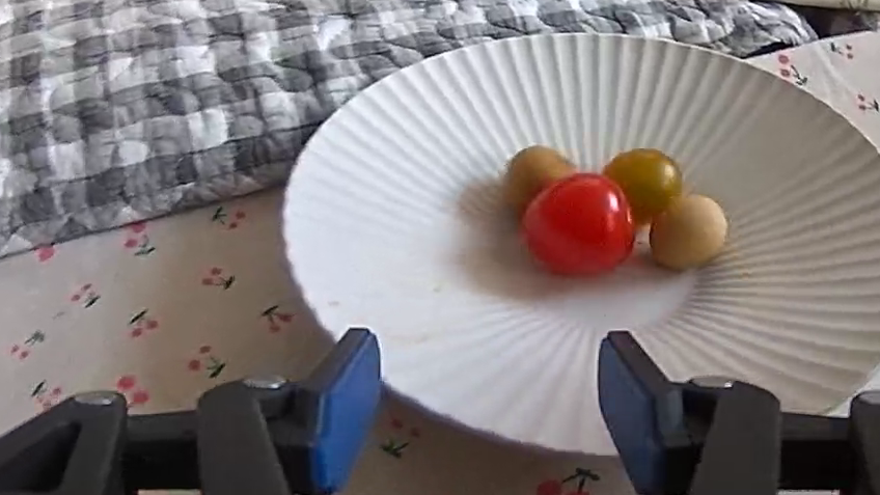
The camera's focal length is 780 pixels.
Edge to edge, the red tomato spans 3.7 cm.
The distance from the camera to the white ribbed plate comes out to 26.3 cm.
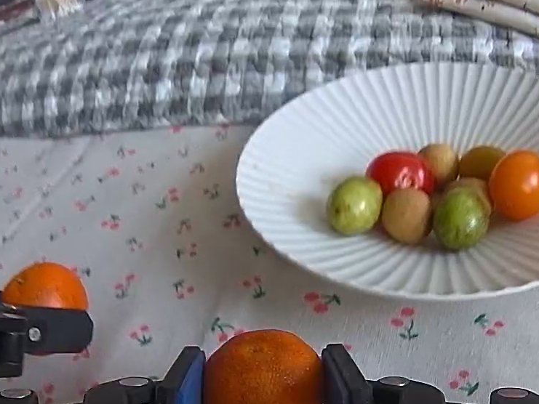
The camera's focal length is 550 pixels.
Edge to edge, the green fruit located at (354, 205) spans 2.6 cm.
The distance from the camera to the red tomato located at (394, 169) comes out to 27.8 cm.
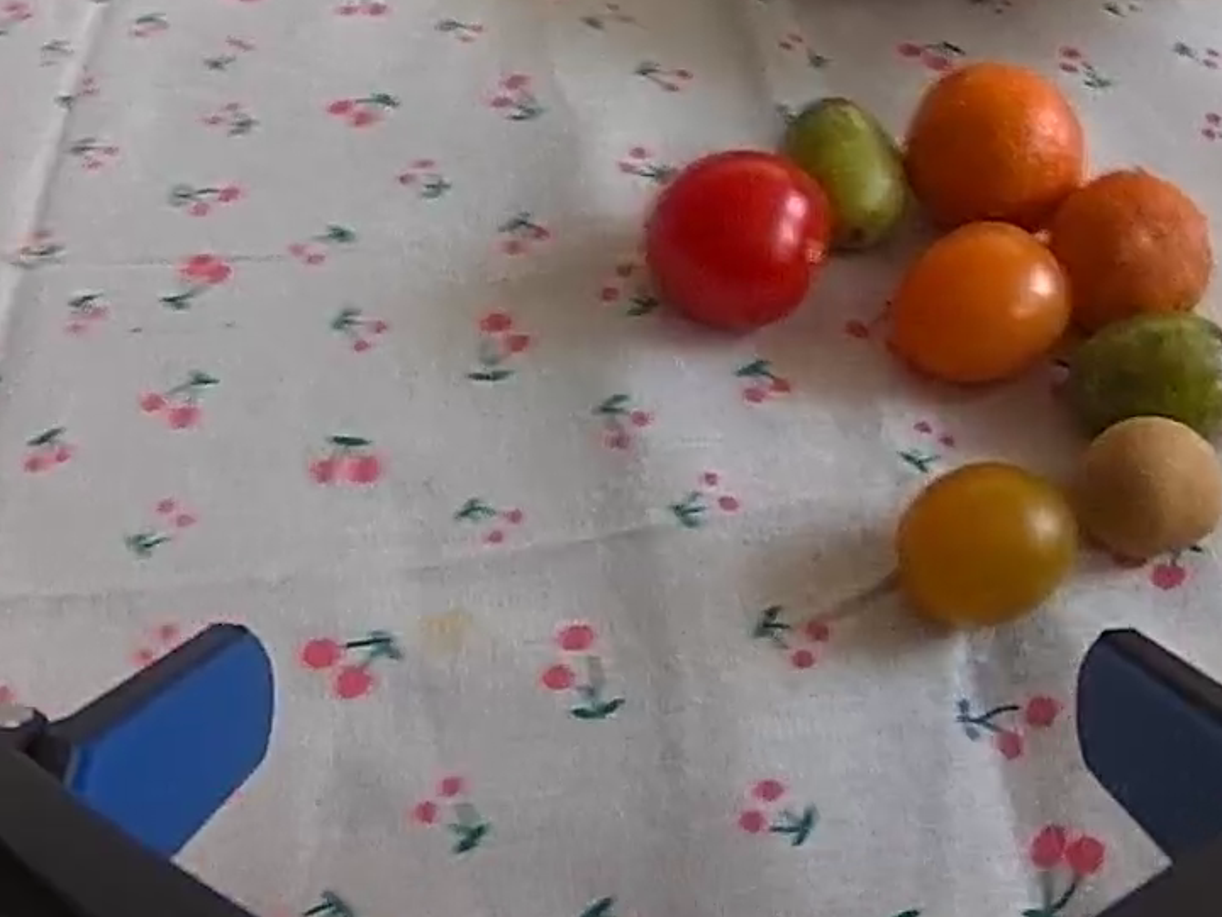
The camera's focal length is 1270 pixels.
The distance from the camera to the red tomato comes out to 25.6 cm.
